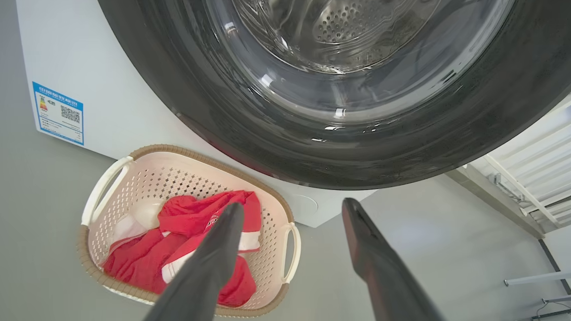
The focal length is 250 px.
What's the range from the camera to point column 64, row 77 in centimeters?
approx. 31.7 centimeters

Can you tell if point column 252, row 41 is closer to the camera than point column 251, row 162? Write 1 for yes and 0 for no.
1

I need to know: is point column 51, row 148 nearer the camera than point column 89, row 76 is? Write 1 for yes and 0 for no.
0

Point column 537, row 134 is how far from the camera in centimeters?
approx. 117.5 centimeters

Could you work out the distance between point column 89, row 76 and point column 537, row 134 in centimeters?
approx. 178.1 centimeters

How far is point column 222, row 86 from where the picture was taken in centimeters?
approx. 28.3 centimeters

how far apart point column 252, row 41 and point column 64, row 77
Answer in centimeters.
approx. 24.4 centimeters

